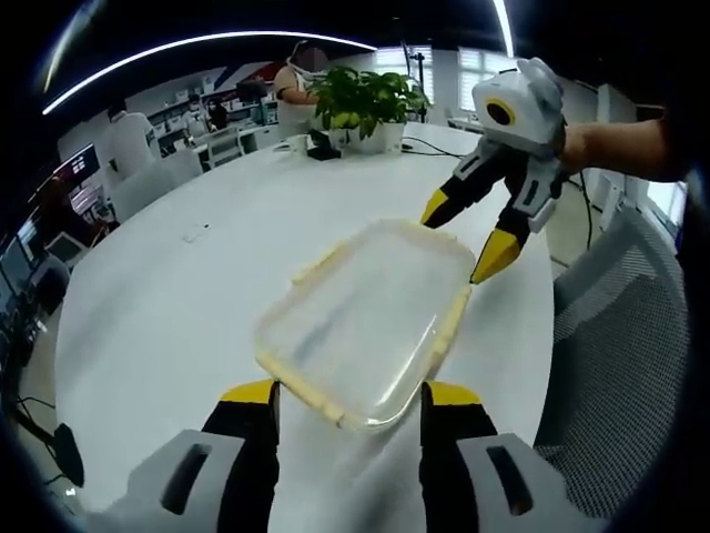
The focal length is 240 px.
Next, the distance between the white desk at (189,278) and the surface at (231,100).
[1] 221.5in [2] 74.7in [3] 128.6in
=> 1
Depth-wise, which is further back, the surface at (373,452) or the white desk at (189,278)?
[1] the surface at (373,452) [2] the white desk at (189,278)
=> 2
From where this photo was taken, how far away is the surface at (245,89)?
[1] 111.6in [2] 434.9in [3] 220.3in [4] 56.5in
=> 1
